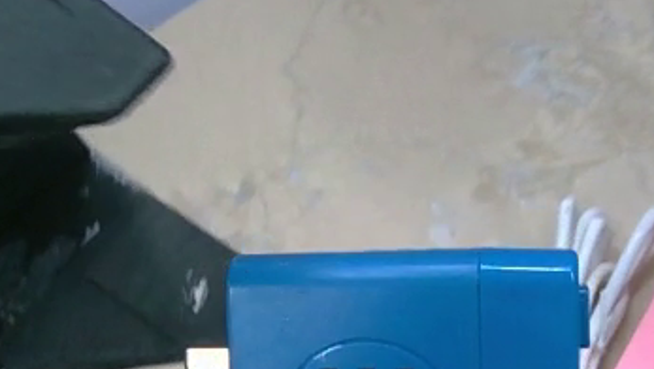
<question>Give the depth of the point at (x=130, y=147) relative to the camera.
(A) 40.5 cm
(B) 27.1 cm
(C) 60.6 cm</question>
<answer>(C) 60.6 cm</answer>
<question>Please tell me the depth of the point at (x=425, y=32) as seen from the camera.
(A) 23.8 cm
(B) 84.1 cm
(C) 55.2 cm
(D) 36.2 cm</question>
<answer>(C) 55.2 cm</answer>
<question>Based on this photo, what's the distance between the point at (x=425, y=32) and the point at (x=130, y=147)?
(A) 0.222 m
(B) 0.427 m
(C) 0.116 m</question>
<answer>(A) 0.222 m</answer>
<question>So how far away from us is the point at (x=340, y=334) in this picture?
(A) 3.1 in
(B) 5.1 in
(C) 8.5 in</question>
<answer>(B) 5.1 in</answer>
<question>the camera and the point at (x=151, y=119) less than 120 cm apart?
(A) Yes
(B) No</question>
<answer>(A) Yes</answer>
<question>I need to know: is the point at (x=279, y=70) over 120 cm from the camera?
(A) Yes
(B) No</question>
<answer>(B) No</answer>
